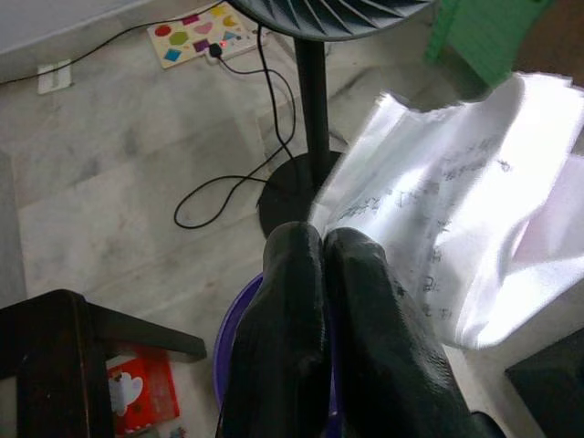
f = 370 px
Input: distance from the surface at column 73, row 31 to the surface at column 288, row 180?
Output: about 0.773 m
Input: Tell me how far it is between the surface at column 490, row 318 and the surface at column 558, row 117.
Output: about 0.056 m
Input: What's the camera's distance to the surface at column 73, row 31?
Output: about 1.043 m
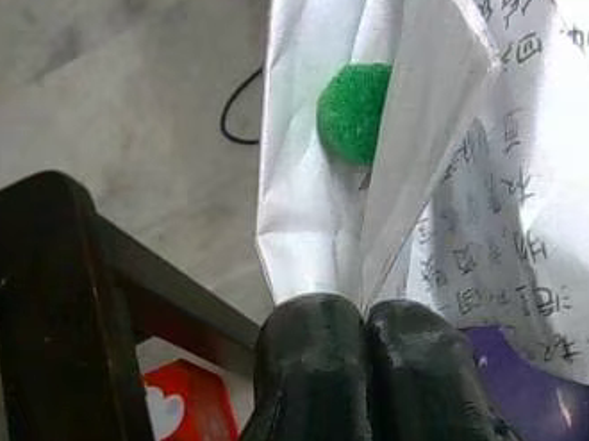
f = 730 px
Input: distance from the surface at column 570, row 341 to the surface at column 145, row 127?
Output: about 0.878 m
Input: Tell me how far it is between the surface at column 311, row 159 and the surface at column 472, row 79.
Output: about 0.042 m
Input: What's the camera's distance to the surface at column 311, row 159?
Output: about 0.140 m
